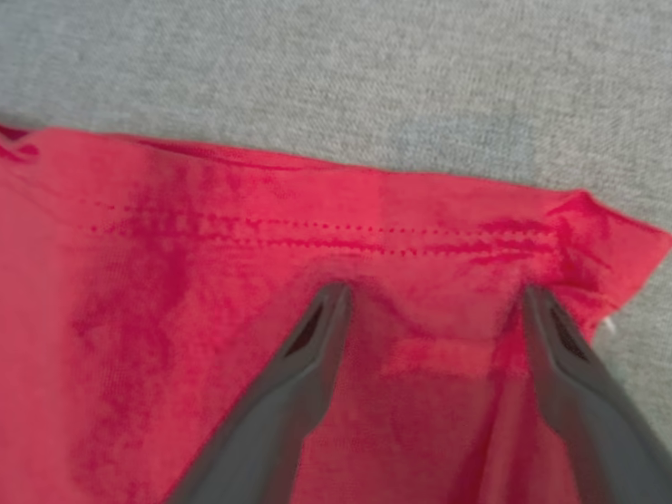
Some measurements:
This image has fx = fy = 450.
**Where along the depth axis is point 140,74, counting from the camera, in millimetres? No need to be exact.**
approx. 144 mm

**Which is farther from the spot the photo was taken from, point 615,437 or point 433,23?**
point 433,23

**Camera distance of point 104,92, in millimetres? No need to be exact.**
approx. 147 mm

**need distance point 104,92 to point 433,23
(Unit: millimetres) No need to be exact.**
approx. 101 mm

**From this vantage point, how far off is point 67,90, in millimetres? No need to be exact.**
approx. 150 mm

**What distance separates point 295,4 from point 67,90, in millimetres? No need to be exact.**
approx. 75 mm

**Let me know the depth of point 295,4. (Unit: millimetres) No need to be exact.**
approx. 134 mm

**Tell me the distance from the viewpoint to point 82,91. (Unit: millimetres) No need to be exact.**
approx. 149 mm

